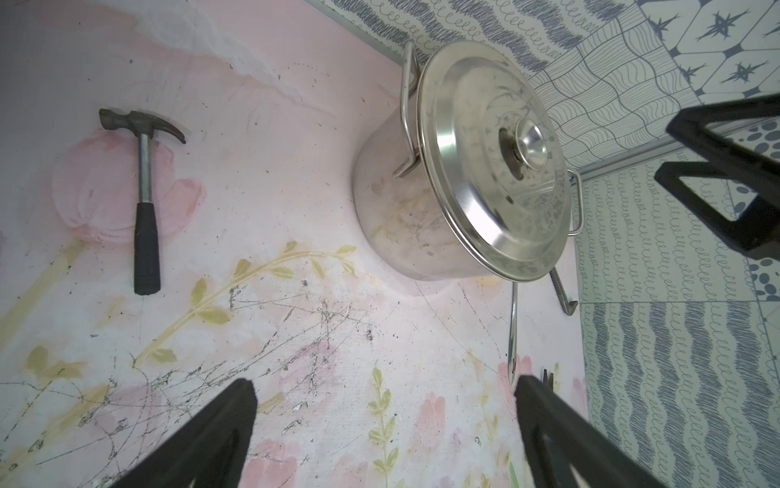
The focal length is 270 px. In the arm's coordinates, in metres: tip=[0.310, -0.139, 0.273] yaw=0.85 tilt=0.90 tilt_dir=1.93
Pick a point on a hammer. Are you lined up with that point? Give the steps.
Hammer: at (145, 212)
Where the gripper would land if it went straight down: (268, 346)
Gap right in the picture ~ -0.126 m
Gap up in the picture ~ 0.118 m
Picture right, in the arm's axes = (cos(yaw), sin(yaw)) = (cos(0.85), sin(0.85)) = (0.660, 0.751)
Picture up, in the arm's axes = (-sin(yaw), cos(yaw)) = (-0.751, 0.660)
Move = gap right * picture right + gap up * picture up = -0.126 * (0.660, 0.751) + 0.118 * (-0.751, 0.660) = (-0.172, -0.017) m
New position = tip + move = (0.310, -0.139) + (-0.172, -0.017) = (0.138, -0.156) m
Distance to move = sqrt((-0.172)**2 + (-0.017)**2) = 0.173 m
Lined up (within 0.02 m)? 0.173 >= 0.02, so no
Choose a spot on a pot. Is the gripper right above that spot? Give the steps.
Pot: at (401, 220)
Where the gripper would land if it went straight down: (268, 346)
Gap right in the picture ~ 0.113 m
Gap up in the picture ~ 0.129 m
Picture right, in the arm's axes = (cos(yaw), sin(yaw)) = (cos(0.85), sin(0.85)) = (0.660, 0.751)
Picture up, in the arm's axes = (-sin(yaw), cos(yaw)) = (-0.751, 0.660)
Move = gap right * picture right + gap up * picture up = 0.113 * (0.660, 0.751) + 0.129 * (-0.751, 0.660) = (-0.022, 0.170) m
New position = tip + move = (0.310, -0.139) + (-0.022, 0.170) = (0.288, 0.031) m
Distance to move = sqrt((-0.022)**2 + 0.170**2) = 0.171 m
Lined up (within 0.02 m)? 0.171 >= 0.02, so no
